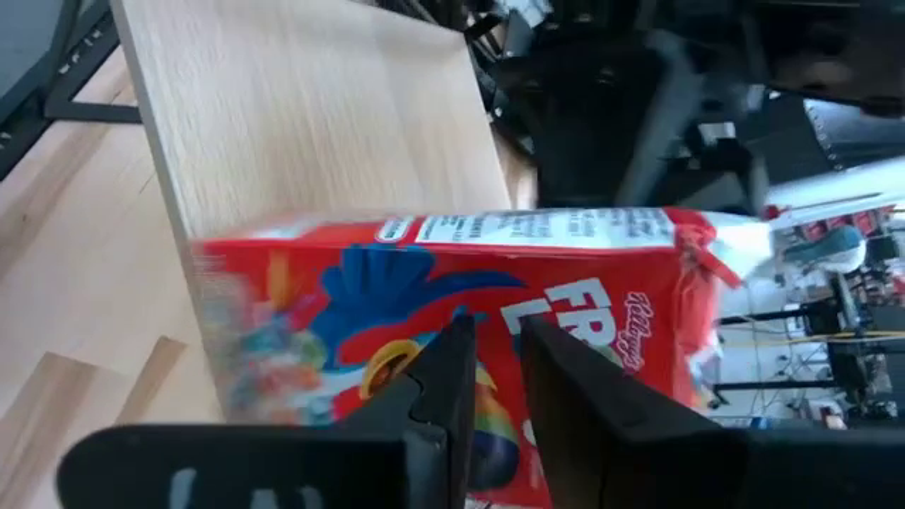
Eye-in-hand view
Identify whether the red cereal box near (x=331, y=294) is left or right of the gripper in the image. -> left
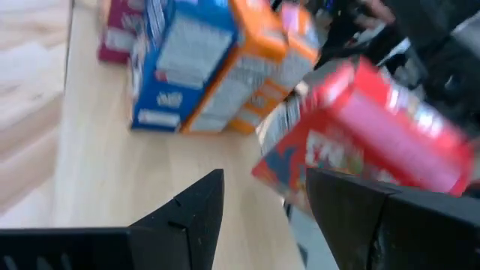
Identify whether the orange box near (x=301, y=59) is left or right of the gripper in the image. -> right
